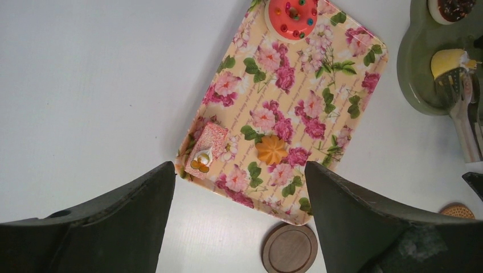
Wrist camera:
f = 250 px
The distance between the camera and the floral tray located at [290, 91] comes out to 13.3 in.
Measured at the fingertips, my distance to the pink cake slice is 5.6 in.
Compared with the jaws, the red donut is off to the right.
